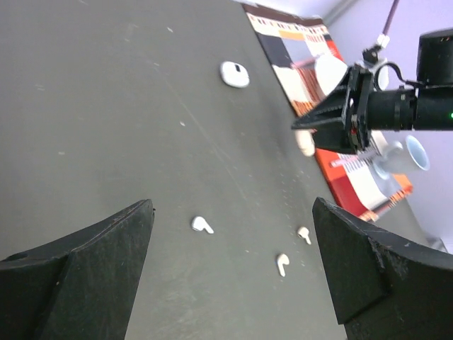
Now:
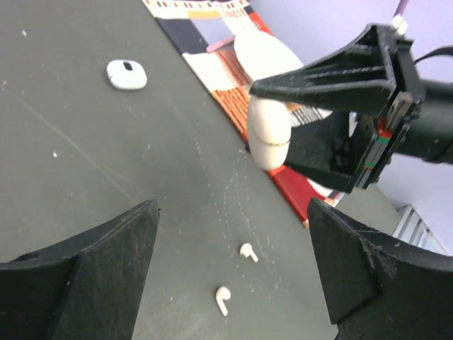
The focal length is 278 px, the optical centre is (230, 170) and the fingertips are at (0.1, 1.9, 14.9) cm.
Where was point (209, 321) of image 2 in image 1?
[270, 276]
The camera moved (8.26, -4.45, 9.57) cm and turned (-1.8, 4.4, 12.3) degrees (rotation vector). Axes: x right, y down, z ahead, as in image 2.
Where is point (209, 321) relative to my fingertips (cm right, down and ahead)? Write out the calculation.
Match in image 1: (270, 276)
Lens distortion: small
Without the rotation = (270, 276) rotated by (1.8, -4.4, -12.3) degrees = (268, 257)
Shift in y = 257 - 321 = -64 px
Pixels from centre = 257 - 170 = 87 px
Depth = (focal length × move down - pixels from centre × move ahead) / shift = (278 × (-4.45) - 87 × 9.57) / (-64) = (-1237.1 - 832.59) / (-64) = -2069.69 / (-64) = 32.3 cm
Right of the camera ≈ -2.5 cm
Down from the camera ≈ 17.7 cm
From the fingertips = (right, down, depth) - fingertips = (-2.5, 17.7, 32.3) - (0.1, 1.9, 14.9) = (-2.6, 15.8, 17.4) cm
Between the fingers? no
